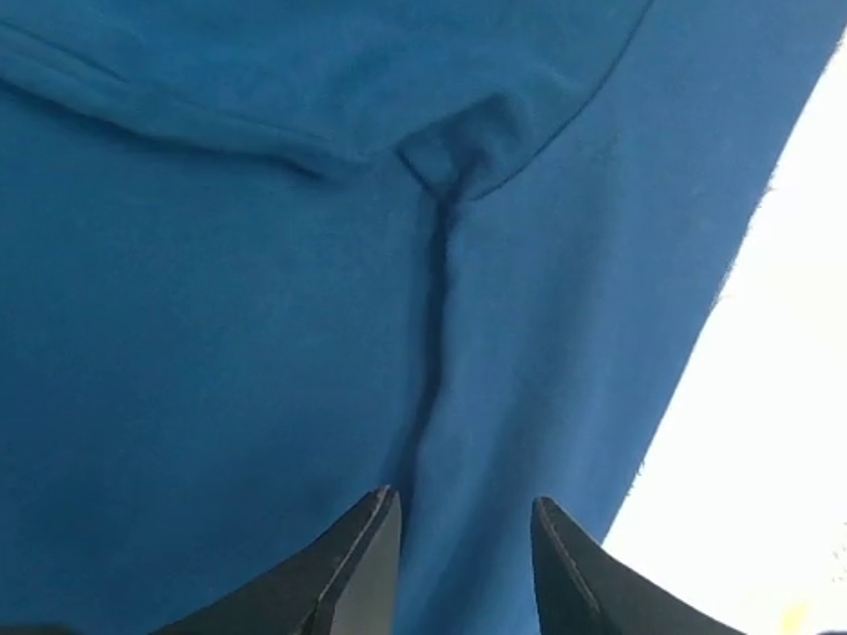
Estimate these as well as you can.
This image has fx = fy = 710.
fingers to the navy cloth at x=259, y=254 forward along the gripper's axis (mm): 47
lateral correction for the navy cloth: left
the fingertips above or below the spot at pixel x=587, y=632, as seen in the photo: above
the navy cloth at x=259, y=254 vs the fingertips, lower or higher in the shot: higher
